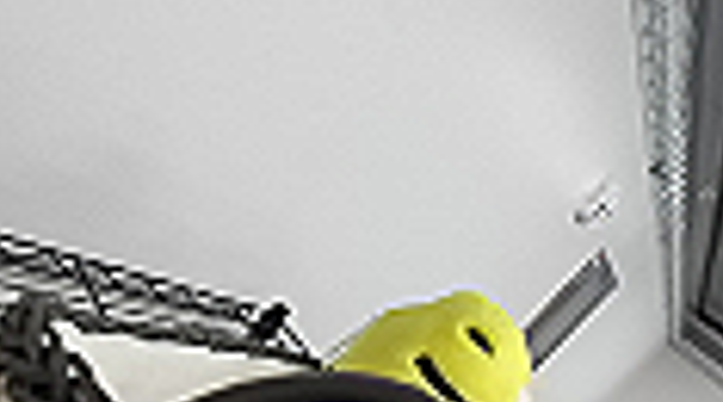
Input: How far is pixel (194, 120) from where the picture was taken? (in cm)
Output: 61.3
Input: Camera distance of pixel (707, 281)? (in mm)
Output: 3612
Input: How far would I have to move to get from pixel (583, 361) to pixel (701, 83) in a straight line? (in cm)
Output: 178.6
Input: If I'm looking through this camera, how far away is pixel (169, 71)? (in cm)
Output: 56.5
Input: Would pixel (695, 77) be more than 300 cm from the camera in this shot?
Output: No
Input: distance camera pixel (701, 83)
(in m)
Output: 1.258
